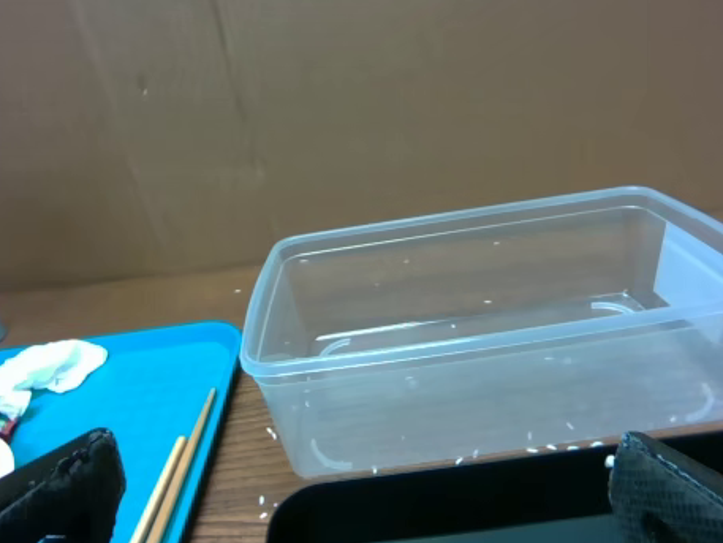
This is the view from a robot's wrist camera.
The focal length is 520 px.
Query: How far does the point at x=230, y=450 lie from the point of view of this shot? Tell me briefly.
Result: Seen from the camera, the point at x=230, y=450 lies at a depth of 363 millimetres.
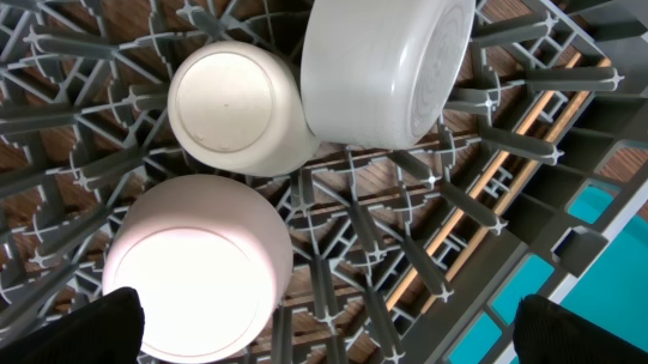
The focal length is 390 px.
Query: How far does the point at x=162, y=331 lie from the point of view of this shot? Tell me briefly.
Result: Seen from the camera, the point at x=162, y=331 lies at a depth of 226 millimetres.
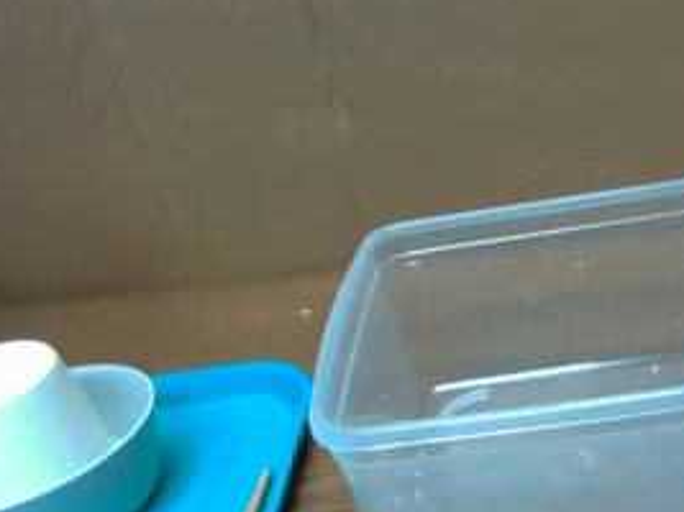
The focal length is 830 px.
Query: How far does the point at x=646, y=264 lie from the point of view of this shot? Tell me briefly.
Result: Seen from the camera, the point at x=646, y=264 lies at a depth of 415 millimetres.
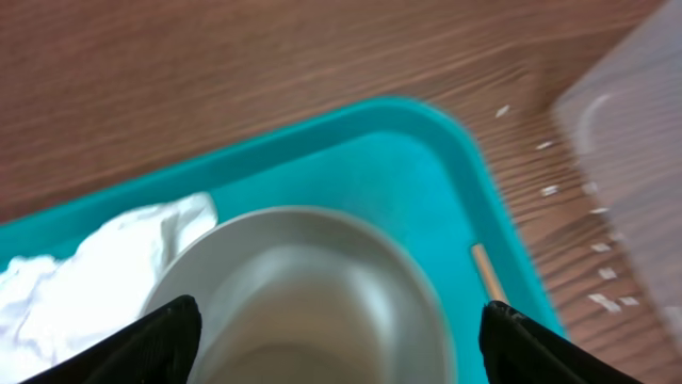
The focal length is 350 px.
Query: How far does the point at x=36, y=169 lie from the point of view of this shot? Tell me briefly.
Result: Seen from the camera, the point at x=36, y=169 lies at a depth of 195 millimetres.
